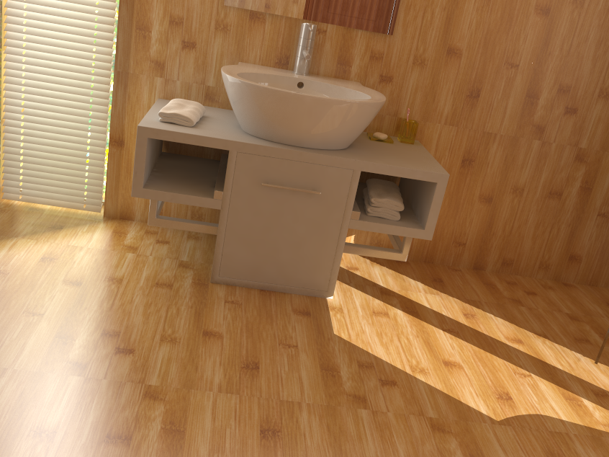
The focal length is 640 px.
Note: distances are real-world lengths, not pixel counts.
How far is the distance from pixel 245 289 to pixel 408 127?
3.16 ft

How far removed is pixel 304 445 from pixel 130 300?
86 cm

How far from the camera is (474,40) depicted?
2662 mm

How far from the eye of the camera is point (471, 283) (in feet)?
9.55

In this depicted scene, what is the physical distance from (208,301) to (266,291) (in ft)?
0.84

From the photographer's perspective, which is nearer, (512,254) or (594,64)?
(594,64)

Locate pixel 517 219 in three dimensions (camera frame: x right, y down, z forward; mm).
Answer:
(991, -42, 2988)

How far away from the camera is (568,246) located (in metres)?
3.06

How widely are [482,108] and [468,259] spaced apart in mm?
722

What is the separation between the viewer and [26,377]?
1.75 metres

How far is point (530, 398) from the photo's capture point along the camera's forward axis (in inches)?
83.7

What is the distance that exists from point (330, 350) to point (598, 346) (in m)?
1.15

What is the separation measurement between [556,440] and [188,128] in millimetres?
1576

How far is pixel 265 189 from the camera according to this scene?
2.33 m

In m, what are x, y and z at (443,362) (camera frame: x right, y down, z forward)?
(0.48, 0.46, 2.23)

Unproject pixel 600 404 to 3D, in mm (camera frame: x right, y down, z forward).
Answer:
(989, 589, 2169)

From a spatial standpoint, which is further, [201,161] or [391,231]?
[201,161]

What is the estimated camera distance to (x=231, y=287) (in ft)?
8.05

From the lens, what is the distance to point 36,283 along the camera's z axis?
7.26 feet

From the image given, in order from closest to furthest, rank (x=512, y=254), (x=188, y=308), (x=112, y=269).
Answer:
1. (x=188, y=308)
2. (x=112, y=269)
3. (x=512, y=254)

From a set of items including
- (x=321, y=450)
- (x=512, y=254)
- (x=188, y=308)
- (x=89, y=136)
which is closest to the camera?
(x=321, y=450)

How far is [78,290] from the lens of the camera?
2.22 m

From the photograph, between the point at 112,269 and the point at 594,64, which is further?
the point at 594,64
